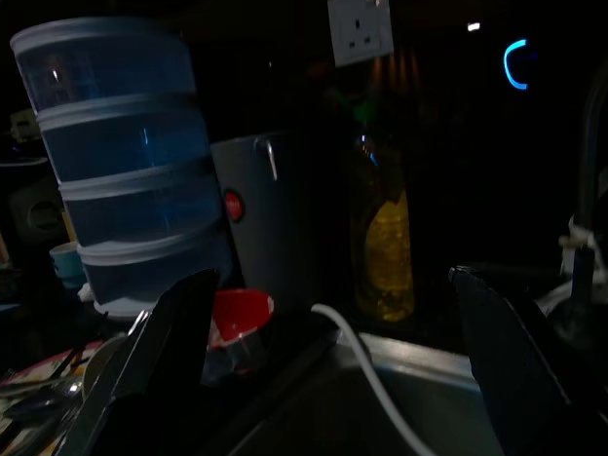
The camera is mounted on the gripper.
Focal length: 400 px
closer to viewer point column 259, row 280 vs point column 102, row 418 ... Point column 102, row 418
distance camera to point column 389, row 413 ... 43.4cm
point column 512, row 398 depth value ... 7.8cm
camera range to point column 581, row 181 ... 34.9cm
